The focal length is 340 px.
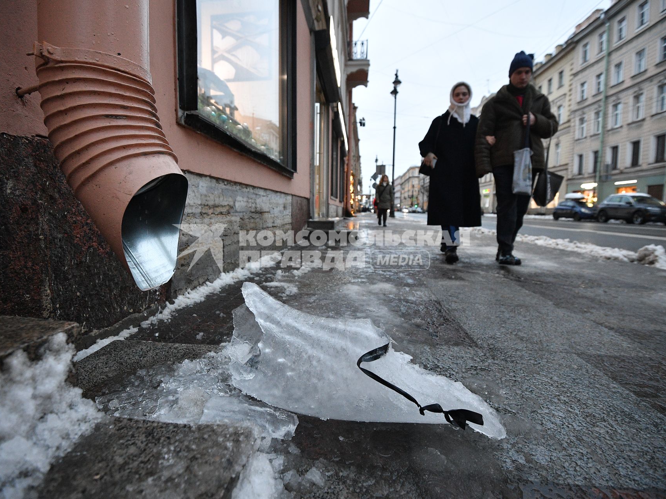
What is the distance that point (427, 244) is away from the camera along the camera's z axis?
5945 millimetres

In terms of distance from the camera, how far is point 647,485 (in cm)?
80

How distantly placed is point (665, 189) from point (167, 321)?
30.9 metres

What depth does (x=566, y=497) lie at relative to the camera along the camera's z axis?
30.0 inches

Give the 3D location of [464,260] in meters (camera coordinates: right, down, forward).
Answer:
(1.59, 0.13, 4.16)

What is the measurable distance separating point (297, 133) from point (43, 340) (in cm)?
516

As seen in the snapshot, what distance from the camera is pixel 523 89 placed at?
3707 mm

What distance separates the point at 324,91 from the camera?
880cm

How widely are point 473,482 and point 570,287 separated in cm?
257

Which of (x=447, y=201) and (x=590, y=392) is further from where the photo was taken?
(x=447, y=201)

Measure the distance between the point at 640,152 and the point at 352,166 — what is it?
20414mm

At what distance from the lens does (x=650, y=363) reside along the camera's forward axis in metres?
1.43

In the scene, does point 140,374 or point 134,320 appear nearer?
point 140,374

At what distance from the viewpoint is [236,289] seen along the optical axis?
2454 millimetres

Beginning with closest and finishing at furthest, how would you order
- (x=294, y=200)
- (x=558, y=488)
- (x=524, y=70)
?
1. (x=558, y=488)
2. (x=524, y=70)
3. (x=294, y=200)

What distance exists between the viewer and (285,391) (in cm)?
105

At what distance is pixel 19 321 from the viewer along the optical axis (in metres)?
0.71

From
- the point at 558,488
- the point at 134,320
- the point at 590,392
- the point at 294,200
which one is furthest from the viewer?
the point at 294,200

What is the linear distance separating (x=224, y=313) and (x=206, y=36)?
221 cm

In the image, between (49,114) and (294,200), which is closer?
(49,114)

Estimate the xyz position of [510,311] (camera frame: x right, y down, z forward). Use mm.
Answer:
(1075, 378, 2099)

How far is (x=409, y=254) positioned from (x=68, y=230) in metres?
3.88

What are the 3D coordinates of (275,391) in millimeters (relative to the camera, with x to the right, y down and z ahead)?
(-181, 446, 1051)
